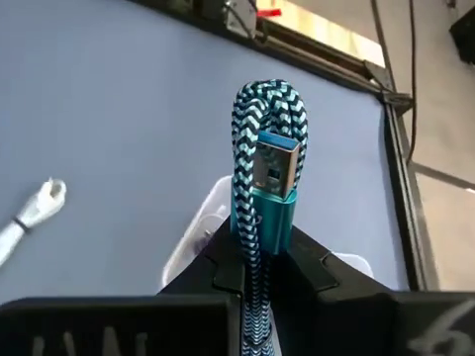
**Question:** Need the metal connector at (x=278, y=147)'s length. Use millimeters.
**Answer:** 13 mm.

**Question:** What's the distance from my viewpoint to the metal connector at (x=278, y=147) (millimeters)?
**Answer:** 73 mm.

